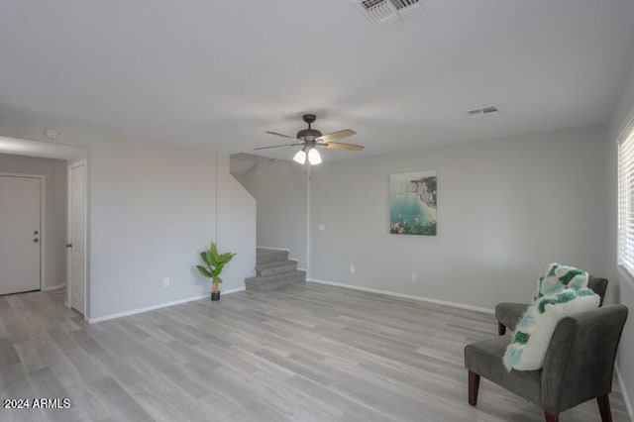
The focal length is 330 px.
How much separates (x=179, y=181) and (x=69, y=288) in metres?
2.22

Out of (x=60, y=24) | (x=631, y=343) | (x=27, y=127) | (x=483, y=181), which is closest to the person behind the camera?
(x=60, y=24)

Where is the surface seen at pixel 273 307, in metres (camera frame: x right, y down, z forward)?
(-0.63, 1.41, 4.83)

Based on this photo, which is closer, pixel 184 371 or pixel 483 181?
pixel 184 371

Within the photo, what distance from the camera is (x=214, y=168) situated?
5.56m

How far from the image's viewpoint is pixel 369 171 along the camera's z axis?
5840 mm

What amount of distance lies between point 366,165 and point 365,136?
5.02ft

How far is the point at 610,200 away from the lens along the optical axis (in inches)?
133

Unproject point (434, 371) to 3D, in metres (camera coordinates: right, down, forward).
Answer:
(1.02, 1.39, 2.88)

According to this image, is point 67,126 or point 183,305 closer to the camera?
point 67,126

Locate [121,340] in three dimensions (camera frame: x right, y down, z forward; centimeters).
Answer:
(-212, 140, 360)

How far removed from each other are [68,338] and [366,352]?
3.24 metres

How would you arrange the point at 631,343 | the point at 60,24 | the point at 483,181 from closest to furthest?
the point at 60,24 < the point at 631,343 < the point at 483,181

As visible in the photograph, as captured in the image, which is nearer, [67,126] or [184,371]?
[184,371]

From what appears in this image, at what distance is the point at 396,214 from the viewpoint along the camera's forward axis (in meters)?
5.46

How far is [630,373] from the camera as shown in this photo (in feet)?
7.55

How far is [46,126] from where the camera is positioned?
3828mm

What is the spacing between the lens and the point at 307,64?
231 centimetres

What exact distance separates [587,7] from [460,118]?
1.93 metres

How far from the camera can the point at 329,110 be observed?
326 centimetres

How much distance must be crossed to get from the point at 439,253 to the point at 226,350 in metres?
3.34

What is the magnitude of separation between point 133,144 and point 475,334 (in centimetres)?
500

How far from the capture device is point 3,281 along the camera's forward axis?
549 centimetres
